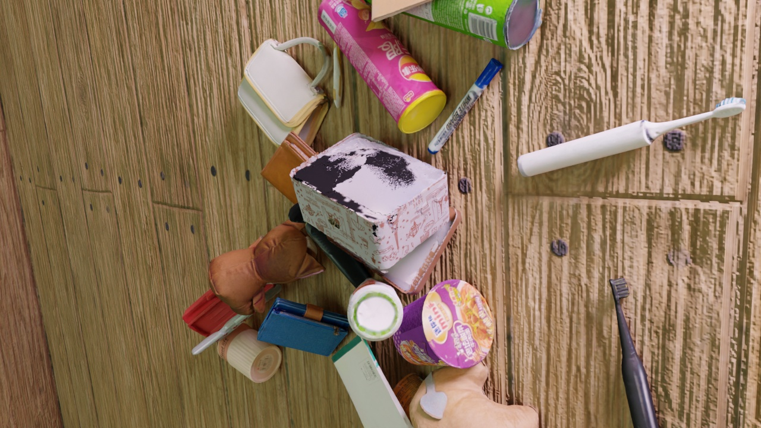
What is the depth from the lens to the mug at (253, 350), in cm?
108.9
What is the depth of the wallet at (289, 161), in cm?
86.2
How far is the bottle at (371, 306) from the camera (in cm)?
74.4
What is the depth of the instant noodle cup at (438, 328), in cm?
71.5
